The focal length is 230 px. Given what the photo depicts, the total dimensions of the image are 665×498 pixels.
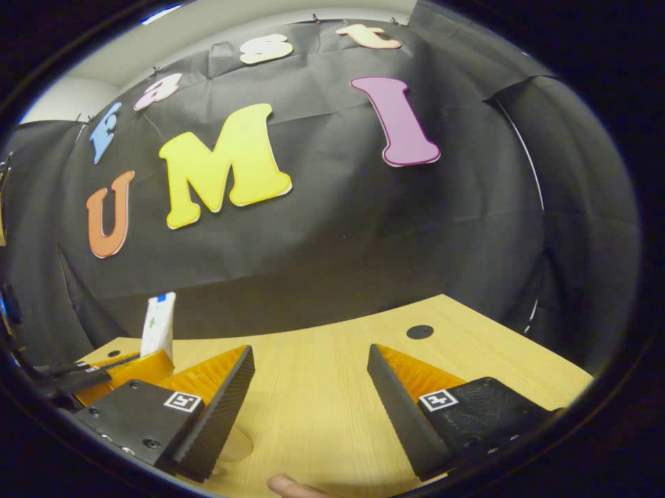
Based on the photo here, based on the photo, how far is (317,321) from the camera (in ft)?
1.599

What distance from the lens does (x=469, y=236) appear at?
0.490m

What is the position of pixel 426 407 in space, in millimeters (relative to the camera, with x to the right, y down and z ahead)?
(38, 65, 60)

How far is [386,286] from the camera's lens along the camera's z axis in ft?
1.607

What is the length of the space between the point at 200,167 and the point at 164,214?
0.521 feet

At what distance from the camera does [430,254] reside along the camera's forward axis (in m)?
0.489

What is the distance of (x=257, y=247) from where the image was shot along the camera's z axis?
1.501 feet

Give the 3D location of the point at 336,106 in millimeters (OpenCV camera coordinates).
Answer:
(22, -390, 448)

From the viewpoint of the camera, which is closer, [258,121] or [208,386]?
[208,386]

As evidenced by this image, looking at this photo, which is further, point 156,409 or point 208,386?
point 208,386

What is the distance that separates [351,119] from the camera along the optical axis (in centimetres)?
44.9

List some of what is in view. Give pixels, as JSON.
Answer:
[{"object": "toothpaste tube", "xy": [159, 328]}]

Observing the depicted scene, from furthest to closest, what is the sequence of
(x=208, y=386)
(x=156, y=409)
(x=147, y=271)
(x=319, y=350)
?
(x=147, y=271) → (x=319, y=350) → (x=208, y=386) → (x=156, y=409)

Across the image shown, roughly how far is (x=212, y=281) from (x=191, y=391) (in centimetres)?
44.2

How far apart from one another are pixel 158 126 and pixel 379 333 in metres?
0.849

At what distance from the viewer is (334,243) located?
18.40 inches

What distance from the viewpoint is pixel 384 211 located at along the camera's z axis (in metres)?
0.470

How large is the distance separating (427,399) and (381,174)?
0.471 meters
